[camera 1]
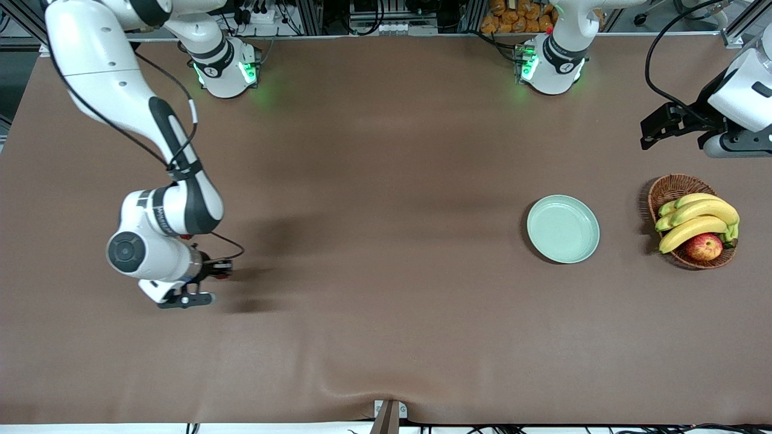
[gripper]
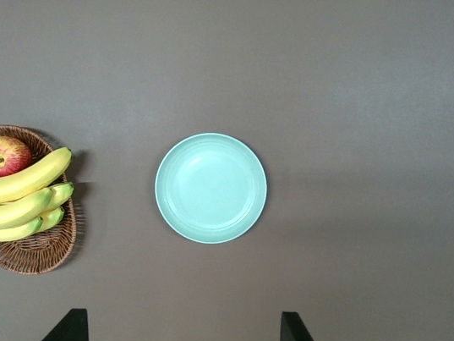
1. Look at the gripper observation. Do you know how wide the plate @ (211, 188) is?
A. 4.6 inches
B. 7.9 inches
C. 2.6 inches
B
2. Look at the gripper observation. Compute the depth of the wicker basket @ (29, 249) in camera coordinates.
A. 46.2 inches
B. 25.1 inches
B
